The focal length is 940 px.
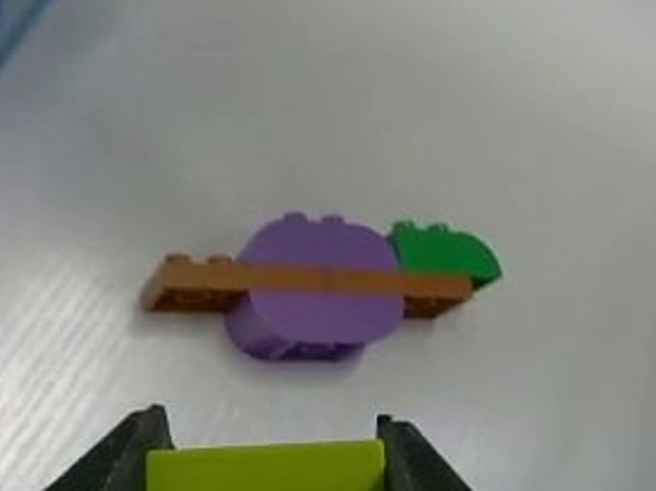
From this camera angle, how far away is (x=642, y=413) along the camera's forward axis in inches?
16.92

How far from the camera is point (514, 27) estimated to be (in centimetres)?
48.3

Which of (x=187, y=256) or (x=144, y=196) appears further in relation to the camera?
(x=144, y=196)

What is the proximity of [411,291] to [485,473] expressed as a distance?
0.281ft

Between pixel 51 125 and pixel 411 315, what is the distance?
6.41 inches

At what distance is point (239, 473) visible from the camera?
120 mm

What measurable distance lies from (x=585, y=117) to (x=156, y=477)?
1.316ft

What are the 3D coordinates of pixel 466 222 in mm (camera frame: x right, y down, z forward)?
(62, -10, 426)

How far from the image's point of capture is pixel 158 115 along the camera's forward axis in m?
0.383

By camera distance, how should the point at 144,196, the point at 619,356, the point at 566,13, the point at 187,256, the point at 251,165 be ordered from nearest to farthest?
the point at 187,256 → the point at 144,196 → the point at 251,165 → the point at 619,356 → the point at 566,13

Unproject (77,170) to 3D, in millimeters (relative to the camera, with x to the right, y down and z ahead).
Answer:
(-96, -28, 360)

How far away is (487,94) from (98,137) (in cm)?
19.2

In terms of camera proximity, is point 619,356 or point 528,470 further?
point 619,356

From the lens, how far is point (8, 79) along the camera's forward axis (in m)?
0.362

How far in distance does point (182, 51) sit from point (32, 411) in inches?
6.46

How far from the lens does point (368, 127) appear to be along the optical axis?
1.388ft

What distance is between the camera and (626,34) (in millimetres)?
516

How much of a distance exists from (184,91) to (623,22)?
0.259 meters

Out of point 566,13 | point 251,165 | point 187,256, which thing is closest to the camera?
point 187,256

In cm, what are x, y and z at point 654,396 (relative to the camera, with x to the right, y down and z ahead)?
(15.3, 7.1, 43.6)

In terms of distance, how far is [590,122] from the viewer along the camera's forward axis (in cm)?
48.1

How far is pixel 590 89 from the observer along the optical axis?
19.28 inches

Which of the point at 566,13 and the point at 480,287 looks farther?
the point at 566,13
